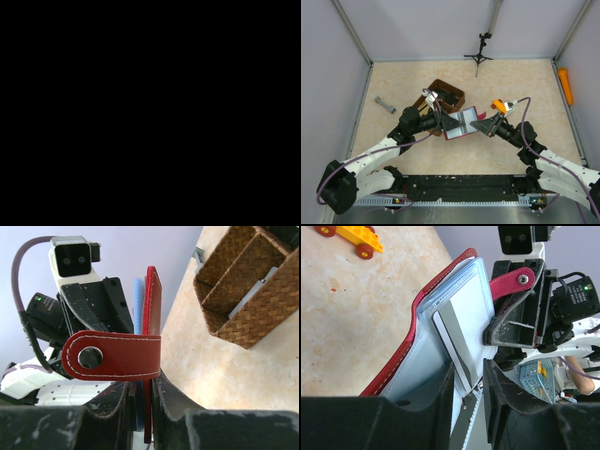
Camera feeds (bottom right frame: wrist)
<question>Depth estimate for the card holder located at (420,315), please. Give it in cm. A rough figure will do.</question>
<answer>12cm.</answer>
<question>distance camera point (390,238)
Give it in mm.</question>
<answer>468mm.</answer>
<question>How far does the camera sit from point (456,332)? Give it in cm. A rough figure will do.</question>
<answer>14cm.</answer>
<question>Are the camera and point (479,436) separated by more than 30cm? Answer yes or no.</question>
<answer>Yes.</answer>
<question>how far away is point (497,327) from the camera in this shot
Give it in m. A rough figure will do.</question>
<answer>0.17m.</answer>
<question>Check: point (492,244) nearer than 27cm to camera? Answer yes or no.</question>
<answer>No.</answer>
